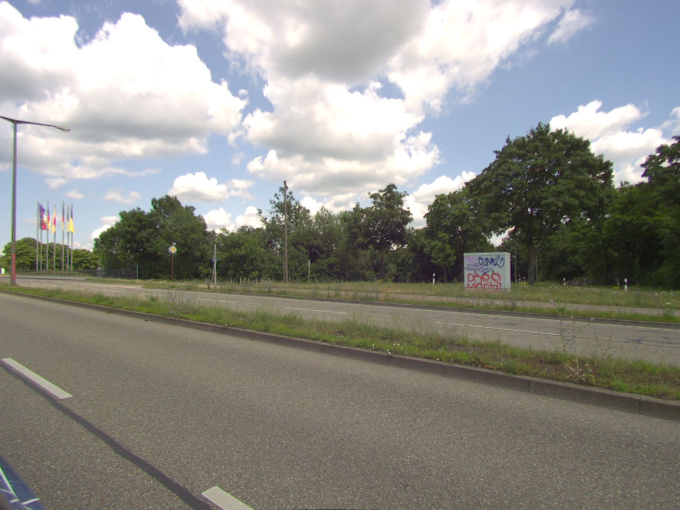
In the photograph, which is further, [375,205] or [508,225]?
[375,205]

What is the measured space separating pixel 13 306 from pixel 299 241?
32.2 meters

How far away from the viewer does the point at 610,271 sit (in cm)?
5847

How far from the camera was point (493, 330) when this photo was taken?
975 cm

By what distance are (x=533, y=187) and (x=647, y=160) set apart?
1088 cm

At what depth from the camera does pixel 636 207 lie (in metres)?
44.8

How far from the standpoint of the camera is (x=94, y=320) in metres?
11.2

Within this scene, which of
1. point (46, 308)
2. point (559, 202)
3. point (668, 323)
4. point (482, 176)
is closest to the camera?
point (668, 323)

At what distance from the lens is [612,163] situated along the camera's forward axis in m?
33.4

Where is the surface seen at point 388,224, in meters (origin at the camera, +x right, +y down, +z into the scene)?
(4.49, -2.75, 39.19)

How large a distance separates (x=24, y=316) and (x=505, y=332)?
13342mm

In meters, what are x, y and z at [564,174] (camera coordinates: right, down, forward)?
(17.60, -6.16, 33.57)

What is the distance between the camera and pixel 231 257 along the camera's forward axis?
44588 mm

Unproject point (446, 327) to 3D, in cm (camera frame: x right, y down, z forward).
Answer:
(254, 169, 1022)

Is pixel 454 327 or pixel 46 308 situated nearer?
pixel 454 327

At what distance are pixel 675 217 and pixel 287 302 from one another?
151ft

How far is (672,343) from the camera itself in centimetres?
821

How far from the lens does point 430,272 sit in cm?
7227

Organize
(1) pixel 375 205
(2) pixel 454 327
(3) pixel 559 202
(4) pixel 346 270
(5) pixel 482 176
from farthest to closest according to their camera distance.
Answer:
(4) pixel 346 270 → (1) pixel 375 205 → (5) pixel 482 176 → (3) pixel 559 202 → (2) pixel 454 327

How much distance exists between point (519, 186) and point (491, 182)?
4.66 metres

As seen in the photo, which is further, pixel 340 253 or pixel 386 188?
pixel 340 253

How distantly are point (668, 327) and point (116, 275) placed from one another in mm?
57103

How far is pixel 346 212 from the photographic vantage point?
43.1 m
